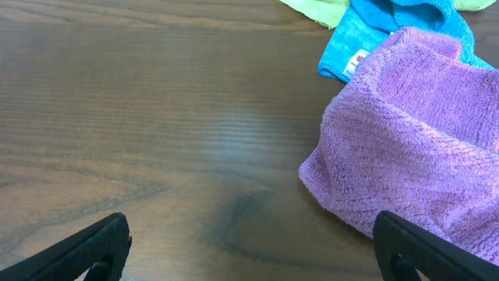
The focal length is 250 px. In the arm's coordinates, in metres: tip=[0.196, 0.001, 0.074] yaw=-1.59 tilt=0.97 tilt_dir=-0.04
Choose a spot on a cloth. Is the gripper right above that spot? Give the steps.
Cloth: pixel (402, 160)
Spot straight below the gripper: (242, 257)
Offset right in the image ≈ 0.107 m
Offset up in the image ≈ 0.057 m
Image right, in the arm's axes = (cos(yaw), sin(yaw)) = (cos(-1.59), sin(-1.59)) = (-0.019, -1.000)
Image up, in the arm's axes = (-sin(yaw), cos(yaw)) = (1.000, -0.019)
Move = offset right · image right + offset up · image up = 0.107 · (-0.019, -1.000) + 0.057 · (1.000, -0.019) = (0.055, -0.108) m
Target = tip + move = (0.196, 0.001) + (0.055, -0.108) = (0.251, -0.107) m
Length of the move = √(0.055² + (-0.108)²) = 0.121 m
Lined up (within 0.02 m)? 0.121 ≥ 0.02, so no
